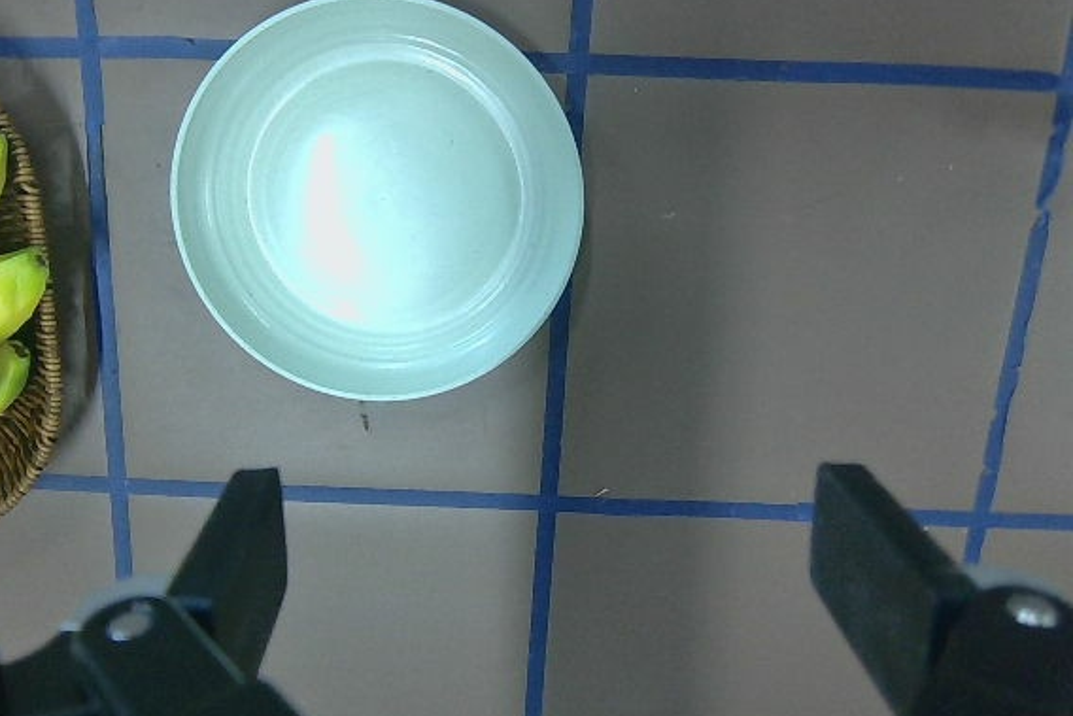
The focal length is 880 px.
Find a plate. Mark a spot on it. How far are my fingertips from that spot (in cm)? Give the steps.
Where the fingertips would meet: pixel (547, 487), depth ~ 15.9 cm
Plate: pixel (378, 170), depth ~ 44.1 cm
Forward = object depth - fingertip depth = 44.1 - 15.9 = 28.2 cm
Right of the fingertips ~ -6.4 cm
Down from the fingertips ~ -9.0 cm
Straight-line distance = sqrt(forward**2 + right**2 + down**2) = sqrt(28.2**2 + (-6.4)**2 + (-9.0)**2) = 30.3 cm
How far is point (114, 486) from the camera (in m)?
0.50
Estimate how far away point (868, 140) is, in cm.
43.9
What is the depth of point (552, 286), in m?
0.43
